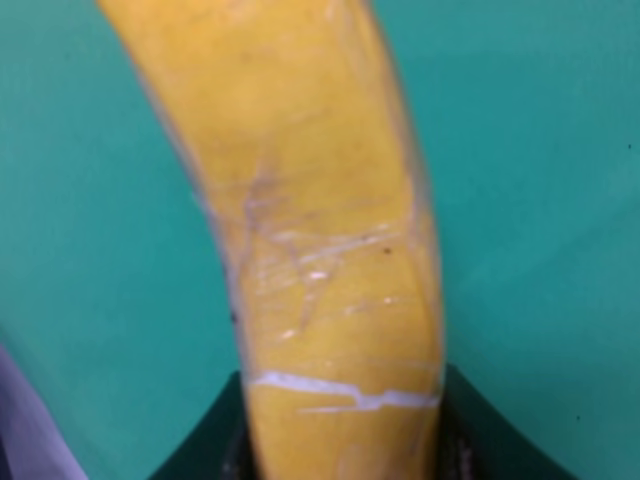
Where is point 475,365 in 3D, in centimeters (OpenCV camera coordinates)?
(6.9, 5.6, 27.4)

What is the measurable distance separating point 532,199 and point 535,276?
0.110 feet

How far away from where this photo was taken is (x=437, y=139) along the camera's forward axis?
247mm

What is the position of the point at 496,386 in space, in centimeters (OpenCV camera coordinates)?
(7.8, 6.6, 27.6)

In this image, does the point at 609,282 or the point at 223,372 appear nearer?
the point at 609,282

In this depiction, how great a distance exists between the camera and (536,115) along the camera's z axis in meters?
0.241

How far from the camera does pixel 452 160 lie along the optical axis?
0.816 feet

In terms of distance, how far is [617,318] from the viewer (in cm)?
26.1

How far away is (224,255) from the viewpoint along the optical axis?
0.271 meters

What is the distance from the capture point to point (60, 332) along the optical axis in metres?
0.293

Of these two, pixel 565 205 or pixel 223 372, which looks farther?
pixel 223 372

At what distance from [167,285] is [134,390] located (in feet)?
0.193

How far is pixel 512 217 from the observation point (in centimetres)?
25.3

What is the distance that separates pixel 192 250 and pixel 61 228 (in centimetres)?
6.0

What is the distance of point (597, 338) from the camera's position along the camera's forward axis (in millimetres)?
265

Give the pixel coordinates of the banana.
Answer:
(310, 220)
